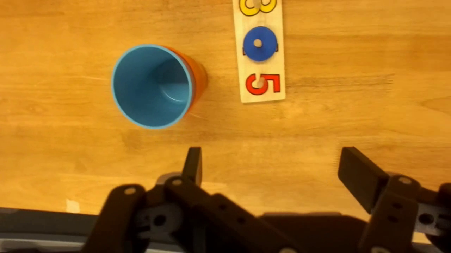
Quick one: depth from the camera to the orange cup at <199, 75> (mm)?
284 millimeters
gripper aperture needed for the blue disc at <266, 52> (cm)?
3.8 centimeters
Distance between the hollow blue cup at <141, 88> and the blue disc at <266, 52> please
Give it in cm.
14.7 centimeters
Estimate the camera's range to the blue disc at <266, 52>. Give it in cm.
29.1 centimeters
